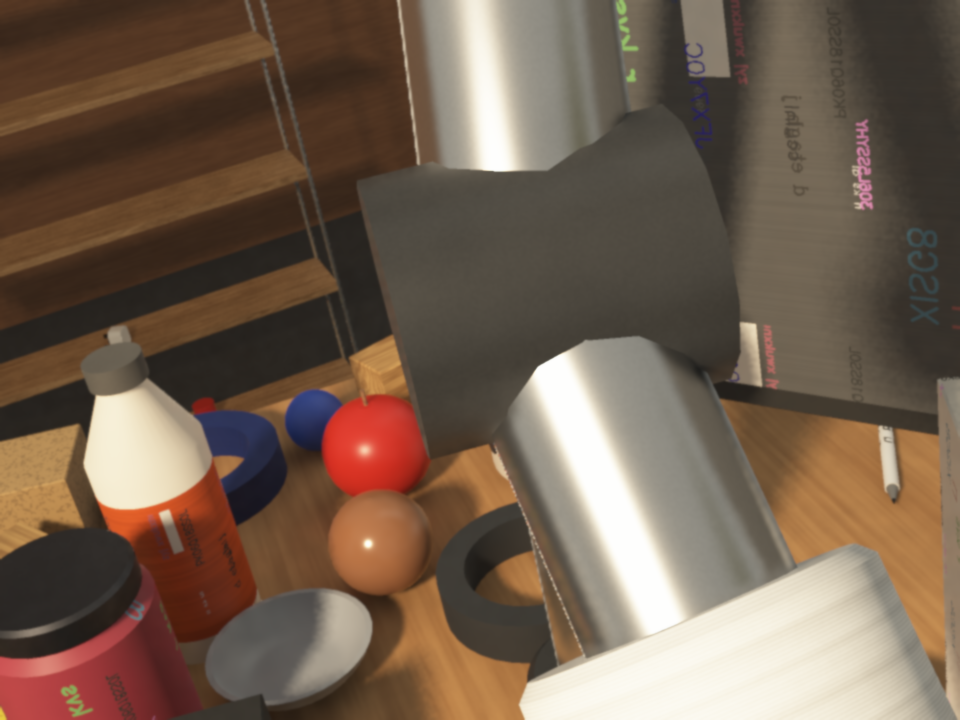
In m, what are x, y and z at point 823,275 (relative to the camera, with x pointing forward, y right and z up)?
(0.583, 0.147, 0.036)

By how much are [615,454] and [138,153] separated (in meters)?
3.358

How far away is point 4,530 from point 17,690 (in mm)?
273

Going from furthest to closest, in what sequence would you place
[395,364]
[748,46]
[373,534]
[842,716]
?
[395,364] → [373,534] → [748,46] → [842,716]

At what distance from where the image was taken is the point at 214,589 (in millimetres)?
702

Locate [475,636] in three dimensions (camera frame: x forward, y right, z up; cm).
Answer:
(67.7, -0.2, -13.8)

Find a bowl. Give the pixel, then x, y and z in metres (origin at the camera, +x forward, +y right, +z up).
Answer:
(290,648), at (0.709, -0.099, -0.150)

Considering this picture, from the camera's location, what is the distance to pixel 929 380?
0.580m

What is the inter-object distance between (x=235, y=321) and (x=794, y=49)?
2.204 meters

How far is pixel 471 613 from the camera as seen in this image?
674mm

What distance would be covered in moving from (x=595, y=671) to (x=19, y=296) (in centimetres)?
345.6

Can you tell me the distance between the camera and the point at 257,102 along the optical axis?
3.498 m

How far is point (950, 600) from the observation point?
1.460ft

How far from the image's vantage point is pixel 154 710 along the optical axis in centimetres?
58.1

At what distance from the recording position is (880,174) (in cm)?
54.4

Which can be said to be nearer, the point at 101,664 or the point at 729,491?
the point at 729,491

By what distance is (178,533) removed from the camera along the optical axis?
680 millimetres

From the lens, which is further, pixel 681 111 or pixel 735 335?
pixel 681 111
